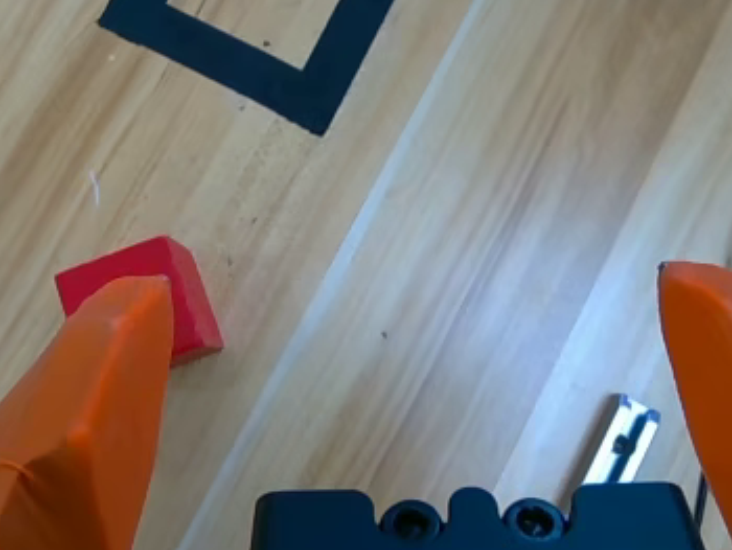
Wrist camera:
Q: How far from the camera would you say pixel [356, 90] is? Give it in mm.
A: 322
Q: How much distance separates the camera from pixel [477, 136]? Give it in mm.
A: 319
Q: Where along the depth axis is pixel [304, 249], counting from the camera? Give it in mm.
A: 314
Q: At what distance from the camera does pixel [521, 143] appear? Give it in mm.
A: 319
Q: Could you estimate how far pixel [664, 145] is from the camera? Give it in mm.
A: 318
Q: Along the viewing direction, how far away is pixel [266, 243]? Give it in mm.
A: 314
